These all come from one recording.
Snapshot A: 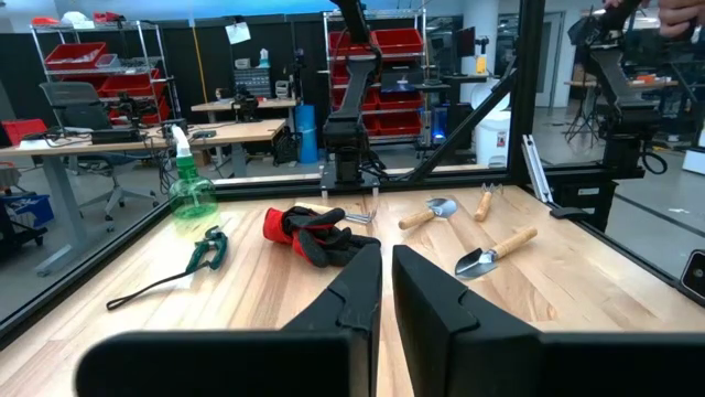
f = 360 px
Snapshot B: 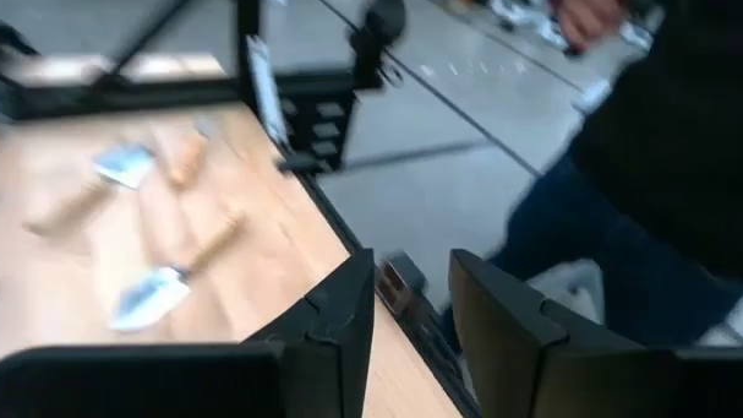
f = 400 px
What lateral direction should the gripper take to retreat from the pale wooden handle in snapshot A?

Left

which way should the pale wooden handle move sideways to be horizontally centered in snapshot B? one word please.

Right

